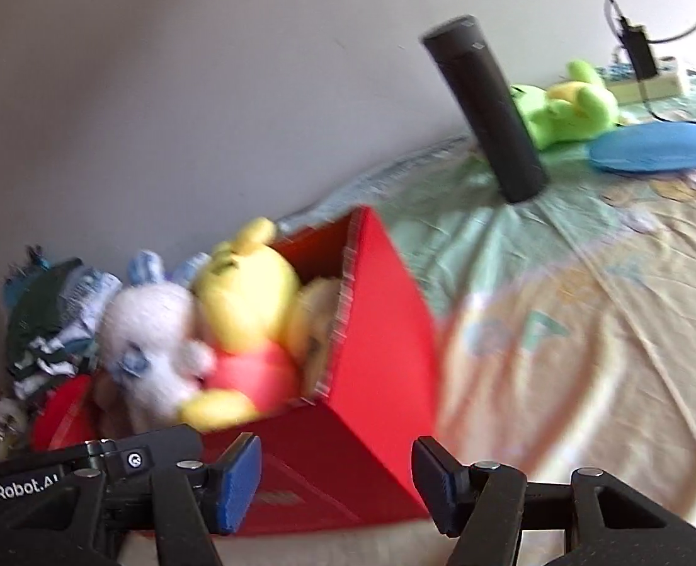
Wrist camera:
the spot at pixel (344, 440)-to-spot at pixel (324, 316) depth gap:
66 millimeters.
the spot at pixel (688, 417) distance from the spot at pixel (324, 316):
233 millimeters.
which farther the spot at pixel (633, 312) vs the spot at pixel (688, 417):
The spot at pixel (633, 312).
estimated depth of the spot at pixel (538, 542):
206 millimeters.
depth reading for the spot at pixel (316, 565):
273 millimeters.
dist the spot at pixel (344, 440) to the spot at pixel (316, 565):
125 millimeters.
